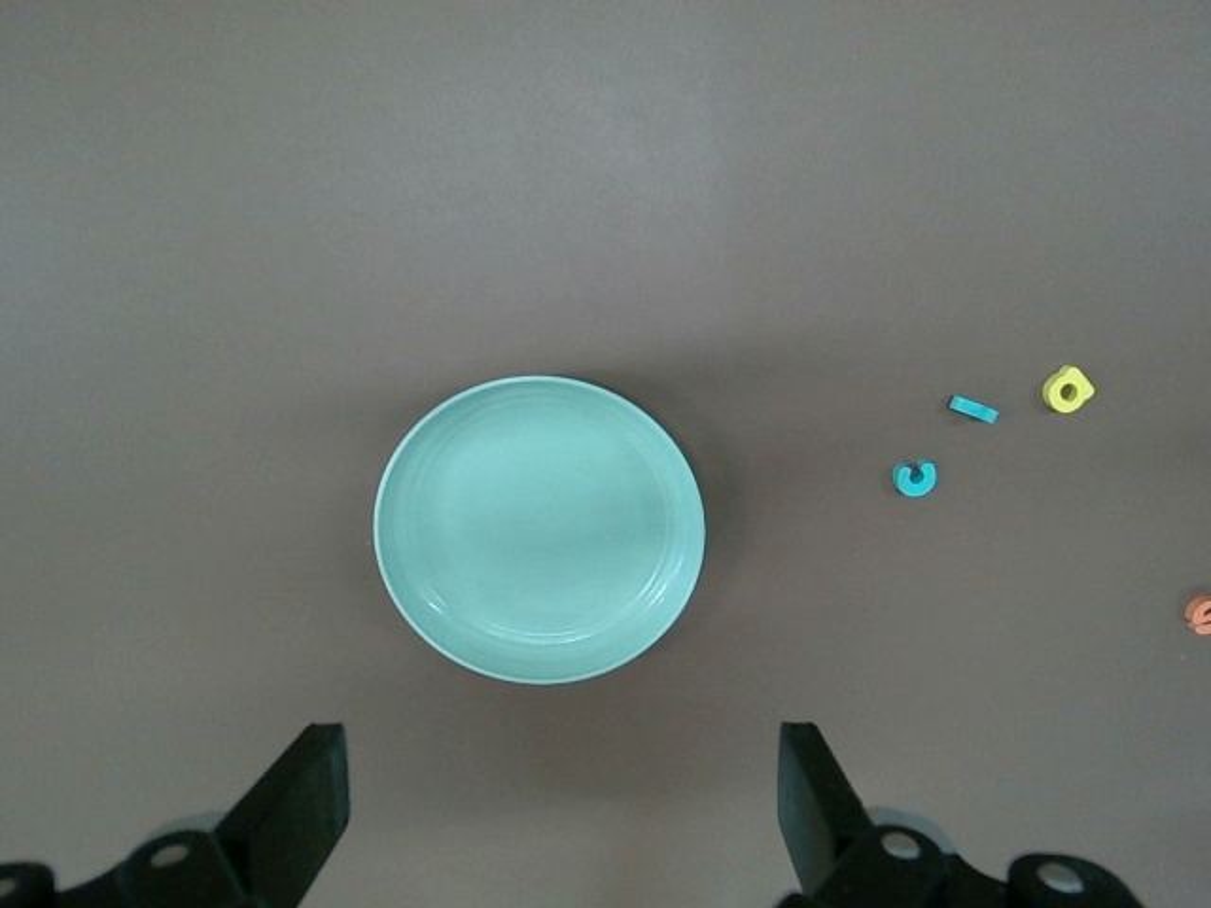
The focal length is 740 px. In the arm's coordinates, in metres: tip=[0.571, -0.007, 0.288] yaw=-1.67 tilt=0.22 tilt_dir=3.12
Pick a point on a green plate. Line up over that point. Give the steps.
Green plate: pixel (540, 528)
Where the gripper would land: (584, 420)
Offset right in the image ~ -0.030 m
Offset up in the image ~ -0.070 m
Image right, in the arm's axes = (cos(yaw), sin(yaw)) = (cos(-1.67), sin(-1.67)) = (-0.099, -0.995)
Image up, in the arm's axes = (-sin(yaw), cos(yaw)) = (0.995, -0.099)
Move = offset right * image right + offset up * image up = -0.030 * (-0.099, -0.995) + (-0.070) * (0.995, -0.099) = (-0.067, 0.037) m
Target = tip + move = (0.571, -0.007) + (-0.067, 0.037) = (0.504, 0.030) m
Length of the move = sqrt((-0.067)**2 + 0.037**2) = 0.077 m
Lined up already (within 0.02 m)? 0.077 >= 0.02, so no
